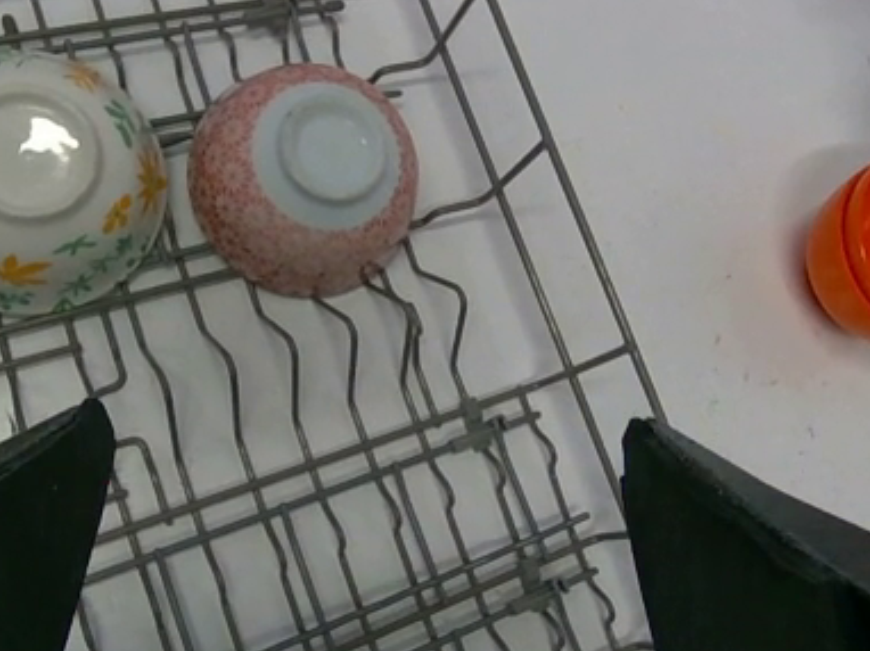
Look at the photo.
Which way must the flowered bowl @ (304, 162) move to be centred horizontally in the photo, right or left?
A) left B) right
B) right
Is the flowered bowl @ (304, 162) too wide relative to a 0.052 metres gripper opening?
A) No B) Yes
B) Yes
